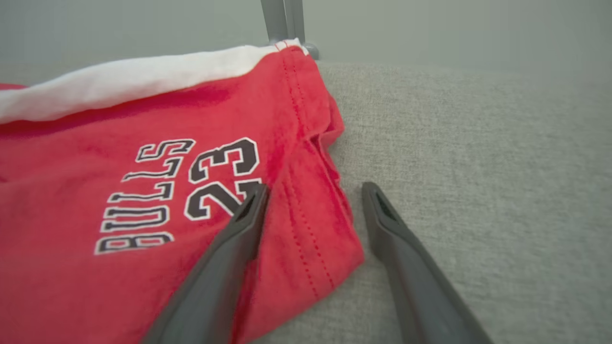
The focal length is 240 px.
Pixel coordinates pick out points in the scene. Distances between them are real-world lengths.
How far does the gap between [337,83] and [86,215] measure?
5.81 inches

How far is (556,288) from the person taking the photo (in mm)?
78

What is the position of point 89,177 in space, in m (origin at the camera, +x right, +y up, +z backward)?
(-0.096, -0.003, -0.101)

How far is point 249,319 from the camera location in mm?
74

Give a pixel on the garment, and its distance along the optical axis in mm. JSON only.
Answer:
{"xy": [144, 201], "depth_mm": 96}

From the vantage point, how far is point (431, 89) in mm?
149

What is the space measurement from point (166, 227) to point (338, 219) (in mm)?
65

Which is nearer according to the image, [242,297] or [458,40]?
[242,297]

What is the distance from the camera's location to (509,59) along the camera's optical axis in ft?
1.26

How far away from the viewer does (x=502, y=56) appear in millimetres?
383

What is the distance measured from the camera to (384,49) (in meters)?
0.42

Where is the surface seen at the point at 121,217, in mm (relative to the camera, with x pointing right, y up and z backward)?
(-72, -18, -90)

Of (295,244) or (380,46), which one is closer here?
(295,244)

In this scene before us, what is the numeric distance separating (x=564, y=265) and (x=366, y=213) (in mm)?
73

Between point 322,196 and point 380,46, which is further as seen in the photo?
point 380,46

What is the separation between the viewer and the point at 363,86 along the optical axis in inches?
6.07

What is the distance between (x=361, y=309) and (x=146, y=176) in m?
0.10

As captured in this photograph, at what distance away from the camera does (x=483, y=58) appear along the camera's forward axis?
39.3cm
